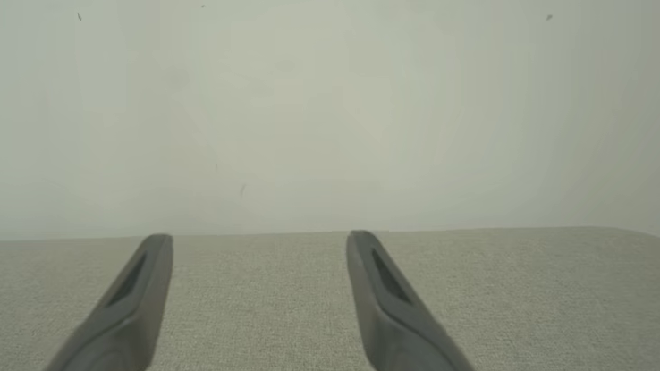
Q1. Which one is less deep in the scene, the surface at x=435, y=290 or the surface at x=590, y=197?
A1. the surface at x=435, y=290

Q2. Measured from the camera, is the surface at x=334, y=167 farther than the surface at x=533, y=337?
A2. yes

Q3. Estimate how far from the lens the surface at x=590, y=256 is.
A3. 16.4 inches

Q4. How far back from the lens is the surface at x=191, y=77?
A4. 22.8 inches

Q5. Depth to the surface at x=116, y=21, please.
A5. 21.9 inches

